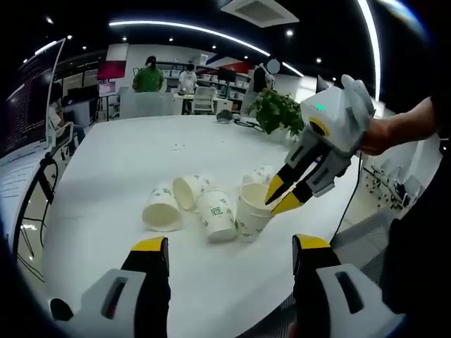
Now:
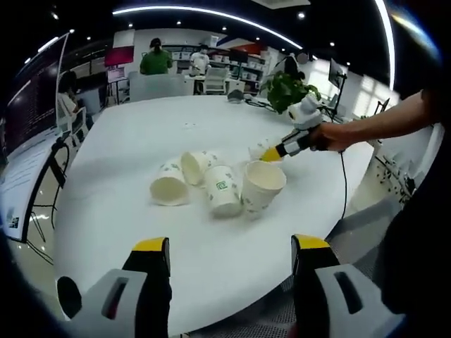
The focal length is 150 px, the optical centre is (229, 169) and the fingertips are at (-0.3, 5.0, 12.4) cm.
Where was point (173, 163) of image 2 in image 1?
[165, 188]
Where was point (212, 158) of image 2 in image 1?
[205, 183]
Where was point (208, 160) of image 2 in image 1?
[201, 184]
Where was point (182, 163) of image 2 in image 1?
[174, 188]
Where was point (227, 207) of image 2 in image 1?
[222, 233]
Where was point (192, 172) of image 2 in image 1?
[184, 197]
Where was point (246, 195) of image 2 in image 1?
[241, 219]
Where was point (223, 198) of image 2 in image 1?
[218, 224]
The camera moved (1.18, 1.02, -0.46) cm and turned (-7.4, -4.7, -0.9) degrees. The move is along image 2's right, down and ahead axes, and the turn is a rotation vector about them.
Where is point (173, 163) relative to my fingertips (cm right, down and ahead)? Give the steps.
In image 1: (165, 188)
Lens distortion: small
With the camera's turn undone = (165, 188) rotated by (7.4, 4.7, 0.9) degrees = (179, 167)
Parallax in x = 179 - 173 = 6 px, too small to triangulate
Estimated depth ~ 29.4 cm
Right of the camera ~ -11.5 cm
Down from the camera ~ -1.2 cm
Offset = (right, down, depth) - fingertips = (-11.5, -1.2, 29.4) - (-0.3, 5.0, 12.4) = (-11.2, -6.2, 17.0) cm
Would the fingertips close on that exact spot? no
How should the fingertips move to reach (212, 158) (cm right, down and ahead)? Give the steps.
In image 1: (205, 183)
Lens distortion: small
With the camera's turn undone = (205, 183) rotated by (7.4, 4.7, 0.9) degrees = (217, 163)
Parallax in x = 217 - 212 = 5 px, too small to triangulate
Estimated depth ~ 33.5 cm
Right of the camera = (x - centre x) * depth / focal length = (212 - 229) * 33.5 / 150 = -3.8 cm
Down from the camera = (y - centre y) * depth / focal length = (158 - 169) * 33.5 / 150 = -2.5 cm
Offset = (right, down, depth) - fingertips = (-3.8, -2.5, 33.5) - (-0.3, 5.0, 12.4) = (-3.5, -7.5, 21.1) cm
Would the fingertips close on that exact spot? no
